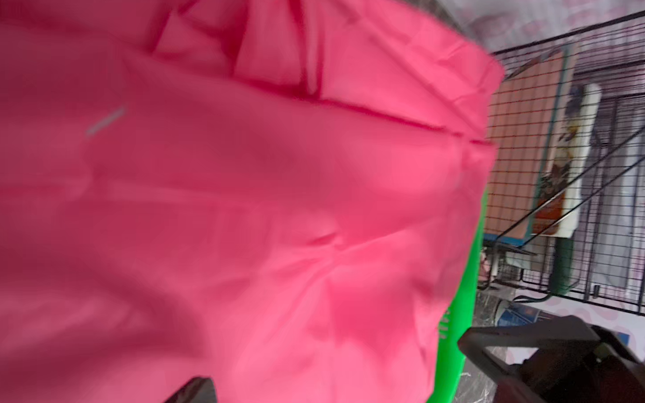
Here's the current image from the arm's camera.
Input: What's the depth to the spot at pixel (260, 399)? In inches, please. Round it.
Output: 6 in or so.
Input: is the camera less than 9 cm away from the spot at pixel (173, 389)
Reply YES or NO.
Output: NO.
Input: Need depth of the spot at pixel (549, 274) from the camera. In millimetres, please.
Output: The depth is 467 mm.
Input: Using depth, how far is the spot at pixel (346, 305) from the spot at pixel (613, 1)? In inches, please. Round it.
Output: approx 19 in
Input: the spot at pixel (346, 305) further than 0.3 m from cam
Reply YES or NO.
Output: NO.
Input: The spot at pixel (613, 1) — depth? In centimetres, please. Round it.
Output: About 35 cm.
